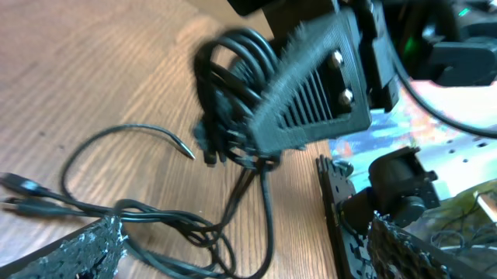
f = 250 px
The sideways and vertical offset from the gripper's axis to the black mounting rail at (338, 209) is 0.150 meters to the right and 0.222 meters down.
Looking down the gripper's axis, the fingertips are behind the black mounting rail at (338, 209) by 0.260 meters.
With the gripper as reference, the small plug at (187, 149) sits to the left.
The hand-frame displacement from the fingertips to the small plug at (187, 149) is 0.089 meters to the left, 0.102 meters down and 0.251 meters forward.
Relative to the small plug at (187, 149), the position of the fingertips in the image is lower.
